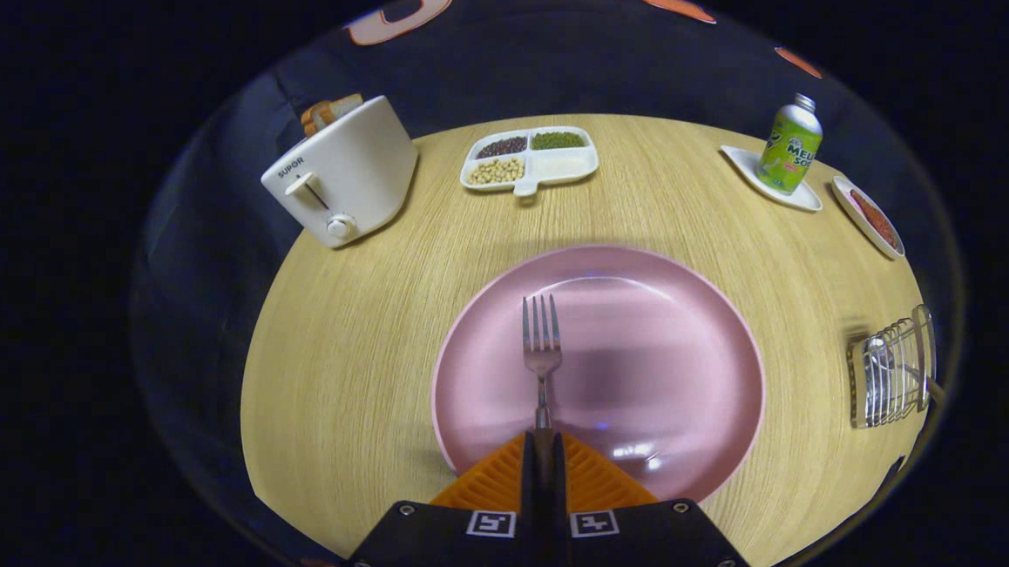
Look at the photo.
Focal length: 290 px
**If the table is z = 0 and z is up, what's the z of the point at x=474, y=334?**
1.9 cm.

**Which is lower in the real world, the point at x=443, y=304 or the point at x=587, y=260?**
The point at x=443, y=304.

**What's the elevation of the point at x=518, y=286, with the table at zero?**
2.1 cm.

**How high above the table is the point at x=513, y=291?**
2.0 cm.

